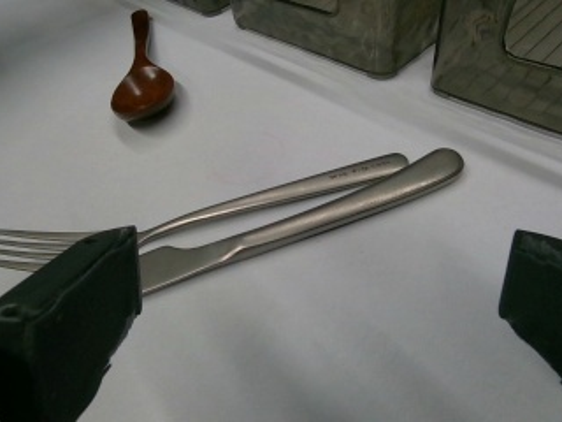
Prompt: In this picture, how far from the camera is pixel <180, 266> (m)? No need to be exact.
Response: 0.16

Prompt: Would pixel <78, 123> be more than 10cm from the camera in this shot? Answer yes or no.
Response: Yes

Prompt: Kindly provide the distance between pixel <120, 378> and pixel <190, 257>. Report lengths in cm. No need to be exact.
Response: 5

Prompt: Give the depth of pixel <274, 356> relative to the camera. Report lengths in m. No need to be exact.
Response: 0.13

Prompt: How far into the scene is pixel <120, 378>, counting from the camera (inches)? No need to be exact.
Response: 5

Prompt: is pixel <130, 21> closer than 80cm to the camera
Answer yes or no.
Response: Yes

